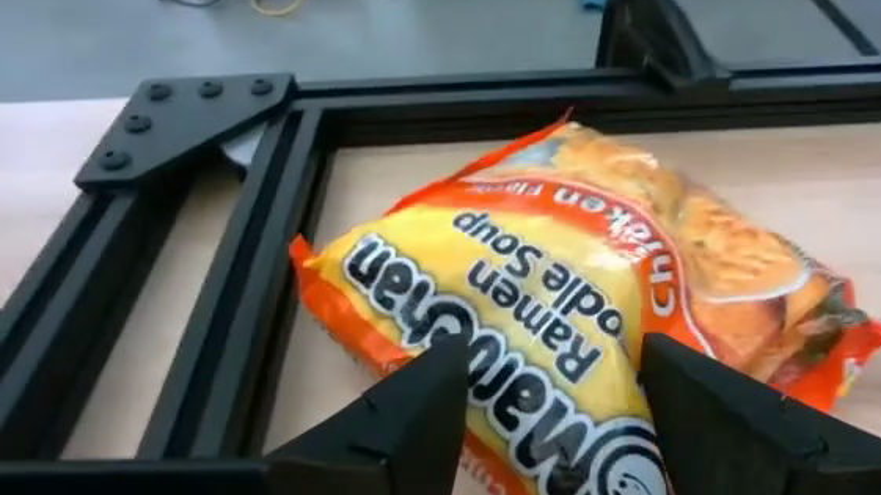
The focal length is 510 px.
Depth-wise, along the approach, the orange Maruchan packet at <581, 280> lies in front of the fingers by 0.5 inches.
